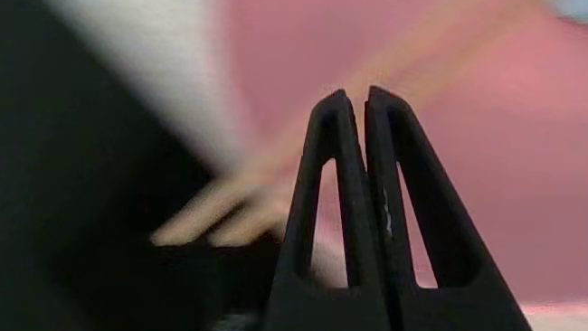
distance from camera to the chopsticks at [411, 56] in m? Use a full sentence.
The chopsticks at [411, 56] lie at roughly 0.201 meters from the camera.
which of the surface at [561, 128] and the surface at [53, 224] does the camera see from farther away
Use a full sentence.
Checking the surface at [561, 128] against the surface at [53, 224], the farther from the camera turns out to be the surface at [53, 224].
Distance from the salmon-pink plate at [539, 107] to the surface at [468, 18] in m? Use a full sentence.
The distance of the surface at [468, 18] from the salmon-pink plate at [539, 107] is about 0.038 meters.
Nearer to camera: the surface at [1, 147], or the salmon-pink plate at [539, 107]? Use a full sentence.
Of the surface at [1, 147] and the salmon-pink plate at [539, 107], the shallower in depth is the salmon-pink plate at [539, 107].
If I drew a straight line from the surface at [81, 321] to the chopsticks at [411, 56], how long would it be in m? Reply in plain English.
Straight-line distance, the surface at [81, 321] to the chopsticks at [411, 56]: 0.156 meters.
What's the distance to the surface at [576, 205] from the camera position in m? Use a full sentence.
The camera depth at the surface at [576, 205] is 0.179 meters.
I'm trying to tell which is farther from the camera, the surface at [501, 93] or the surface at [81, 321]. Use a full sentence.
Of the surface at [501, 93] and the surface at [81, 321], the more remote from the camera is the surface at [81, 321].
